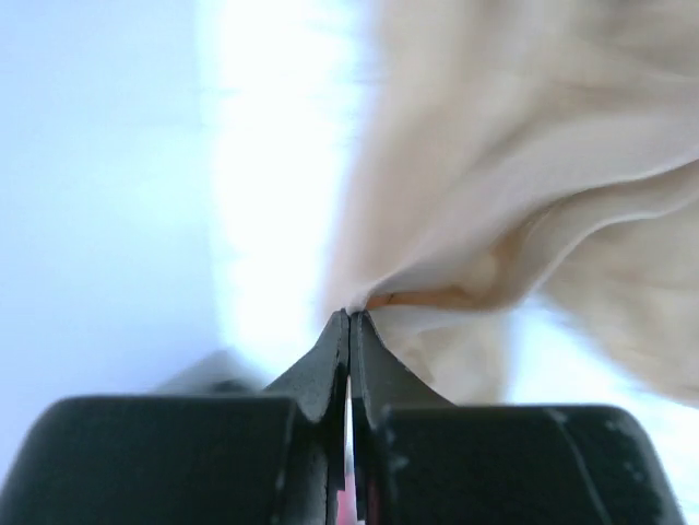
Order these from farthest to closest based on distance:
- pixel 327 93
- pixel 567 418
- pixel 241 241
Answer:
pixel 241 241 > pixel 327 93 > pixel 567 418

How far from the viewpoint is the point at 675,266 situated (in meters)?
0.208

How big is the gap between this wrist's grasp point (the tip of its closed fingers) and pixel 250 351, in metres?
0.391

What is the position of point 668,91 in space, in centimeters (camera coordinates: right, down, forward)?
(13.7, -7.5, 18.5)

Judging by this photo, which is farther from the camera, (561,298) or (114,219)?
(114,219)

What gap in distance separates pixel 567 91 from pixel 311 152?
0.203 m

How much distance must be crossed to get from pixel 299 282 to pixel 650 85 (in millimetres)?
304

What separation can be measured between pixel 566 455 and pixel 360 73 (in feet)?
1.000

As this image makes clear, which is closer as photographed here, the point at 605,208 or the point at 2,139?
the point at 605,208

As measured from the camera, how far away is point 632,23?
186 millimetres

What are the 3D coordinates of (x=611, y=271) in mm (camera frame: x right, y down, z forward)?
(136, 4, 227)

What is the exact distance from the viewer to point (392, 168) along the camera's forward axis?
11.67 inches

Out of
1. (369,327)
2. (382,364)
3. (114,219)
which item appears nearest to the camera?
(382,364)

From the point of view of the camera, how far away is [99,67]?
33.4 cm

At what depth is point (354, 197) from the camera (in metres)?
0.331

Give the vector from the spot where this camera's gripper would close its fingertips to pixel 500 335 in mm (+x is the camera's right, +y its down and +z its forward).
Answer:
(91, 25, 115)

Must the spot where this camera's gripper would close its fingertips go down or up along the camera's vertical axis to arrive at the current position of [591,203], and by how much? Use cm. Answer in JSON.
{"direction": "up", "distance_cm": 4.8}

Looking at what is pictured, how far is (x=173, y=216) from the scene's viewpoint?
1.405ft

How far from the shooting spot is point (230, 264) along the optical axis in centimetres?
48.6

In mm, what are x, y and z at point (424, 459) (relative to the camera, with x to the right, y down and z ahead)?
(5, 14, 31)

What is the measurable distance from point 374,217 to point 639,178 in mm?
171

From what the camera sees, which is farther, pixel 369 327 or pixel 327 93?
pixel 327 93

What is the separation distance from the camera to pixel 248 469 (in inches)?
1.20

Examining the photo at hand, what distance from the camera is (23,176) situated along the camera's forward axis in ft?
1.050

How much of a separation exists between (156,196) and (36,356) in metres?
0.174

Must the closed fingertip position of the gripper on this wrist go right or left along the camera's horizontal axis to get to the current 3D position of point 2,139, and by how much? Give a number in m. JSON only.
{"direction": "left", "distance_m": 0.250}

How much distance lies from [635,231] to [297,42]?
0.267 m
